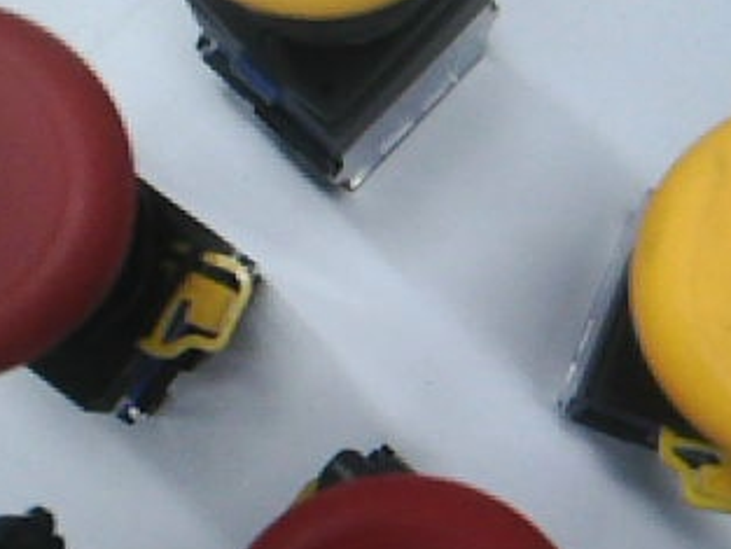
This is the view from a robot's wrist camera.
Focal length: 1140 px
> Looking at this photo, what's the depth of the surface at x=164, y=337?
Roughly 15.1 cm.
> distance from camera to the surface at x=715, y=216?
Roughly 11.0 cm.
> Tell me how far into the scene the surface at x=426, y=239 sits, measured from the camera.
Roughly 18.7 cm.
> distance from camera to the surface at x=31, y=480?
Roughly 18.5 cm.
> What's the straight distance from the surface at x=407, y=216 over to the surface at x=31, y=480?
Roughly 7.3 cm.
